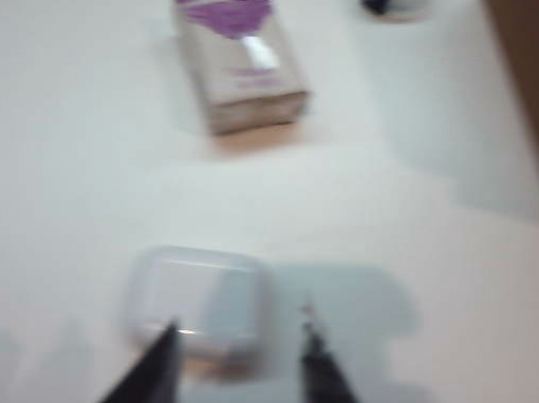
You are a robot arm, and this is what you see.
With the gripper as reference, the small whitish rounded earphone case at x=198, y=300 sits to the left.
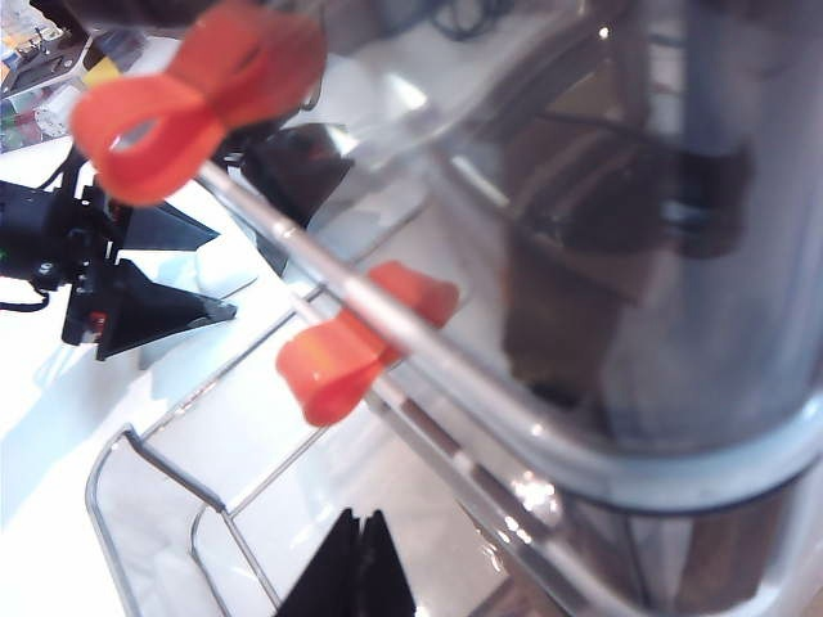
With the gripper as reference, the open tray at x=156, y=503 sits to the left.
